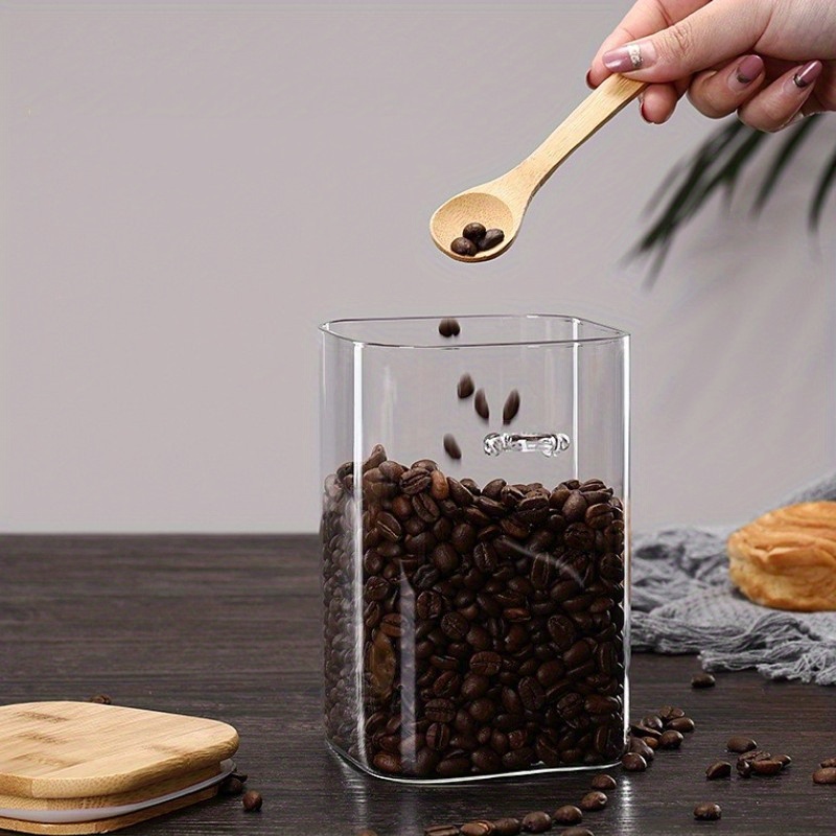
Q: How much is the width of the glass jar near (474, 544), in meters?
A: The glass jar near (474, 544): about 0.095 meters.
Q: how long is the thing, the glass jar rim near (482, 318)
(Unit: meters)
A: Estimated 0.104 meters.
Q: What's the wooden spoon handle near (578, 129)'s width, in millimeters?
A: My estimate is 11 millimeters.
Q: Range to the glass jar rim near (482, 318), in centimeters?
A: 70.9 centimeters.
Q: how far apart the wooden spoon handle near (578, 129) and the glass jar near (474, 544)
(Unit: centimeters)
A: The distance is about 17.3 centimeters.
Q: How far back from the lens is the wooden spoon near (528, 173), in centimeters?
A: Somewhere near 72.4 centimeters.
